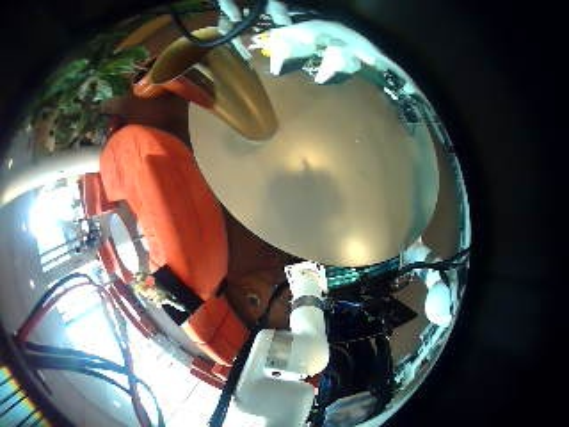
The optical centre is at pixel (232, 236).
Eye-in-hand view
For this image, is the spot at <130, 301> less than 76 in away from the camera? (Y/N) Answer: N
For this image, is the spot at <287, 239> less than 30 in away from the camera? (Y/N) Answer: Y
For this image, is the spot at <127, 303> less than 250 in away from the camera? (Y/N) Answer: Y
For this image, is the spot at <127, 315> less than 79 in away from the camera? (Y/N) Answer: N
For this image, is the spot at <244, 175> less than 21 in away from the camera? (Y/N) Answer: Y
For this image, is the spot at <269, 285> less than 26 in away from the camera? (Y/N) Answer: N
